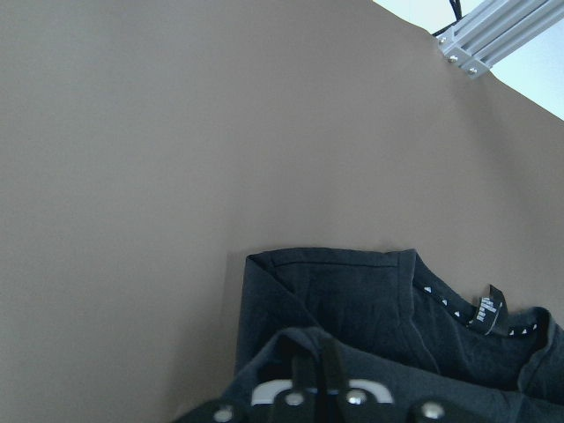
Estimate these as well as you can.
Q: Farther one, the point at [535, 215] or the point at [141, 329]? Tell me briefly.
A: Looks like the point at [535, 215].
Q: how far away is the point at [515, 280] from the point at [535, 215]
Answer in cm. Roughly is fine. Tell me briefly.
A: Around 11cm.
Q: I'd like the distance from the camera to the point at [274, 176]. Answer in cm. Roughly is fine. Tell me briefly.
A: It's about 34cm away.
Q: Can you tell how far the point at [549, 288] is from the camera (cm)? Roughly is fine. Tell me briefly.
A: About 46cm from the camera.
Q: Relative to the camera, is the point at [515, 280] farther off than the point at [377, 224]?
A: Yes.
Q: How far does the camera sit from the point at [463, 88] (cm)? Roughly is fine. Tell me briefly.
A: The depth is 52cm.
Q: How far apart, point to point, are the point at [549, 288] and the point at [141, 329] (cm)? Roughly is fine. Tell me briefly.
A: 44cm
